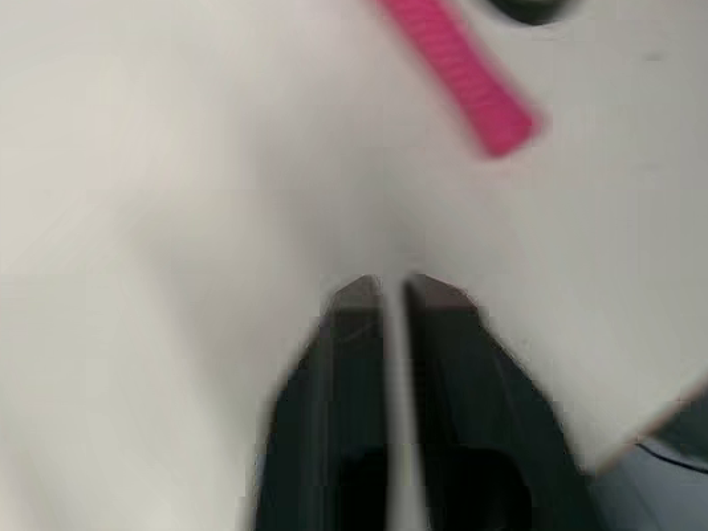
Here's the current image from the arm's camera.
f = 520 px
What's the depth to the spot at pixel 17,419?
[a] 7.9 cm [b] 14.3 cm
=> b
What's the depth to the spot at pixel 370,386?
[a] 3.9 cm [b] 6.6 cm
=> b
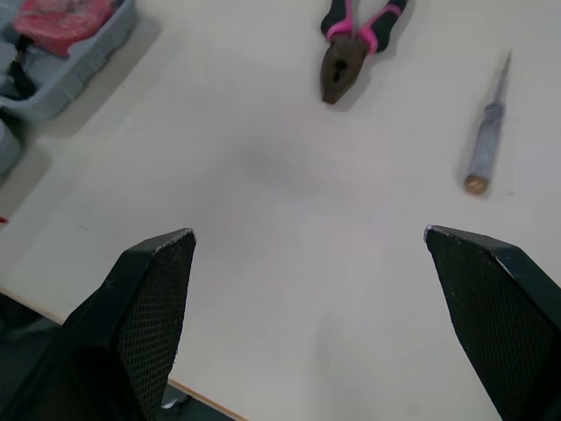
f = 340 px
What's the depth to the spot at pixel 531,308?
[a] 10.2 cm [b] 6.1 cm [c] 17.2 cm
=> b
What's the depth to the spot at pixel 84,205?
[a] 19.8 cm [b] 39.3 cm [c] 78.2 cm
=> a
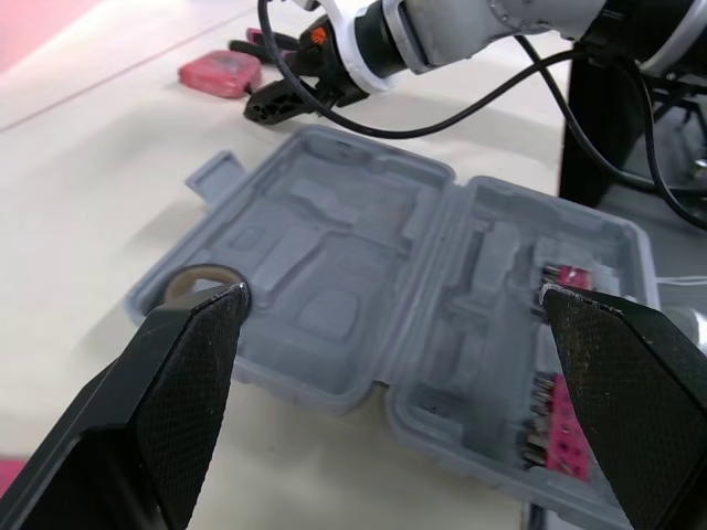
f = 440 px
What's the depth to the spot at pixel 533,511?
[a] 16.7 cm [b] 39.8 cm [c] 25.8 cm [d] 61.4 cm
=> a
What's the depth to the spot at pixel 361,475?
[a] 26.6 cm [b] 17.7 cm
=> b
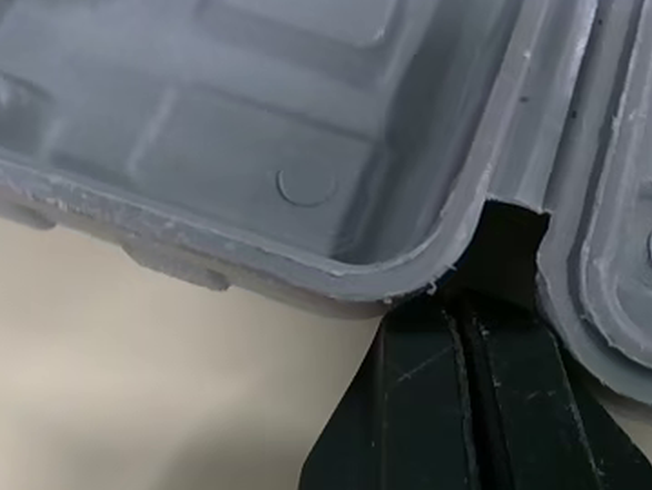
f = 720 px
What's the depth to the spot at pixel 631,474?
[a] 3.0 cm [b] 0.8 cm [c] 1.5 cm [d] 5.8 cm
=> d
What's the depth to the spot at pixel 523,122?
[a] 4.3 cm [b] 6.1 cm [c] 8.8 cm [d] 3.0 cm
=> c
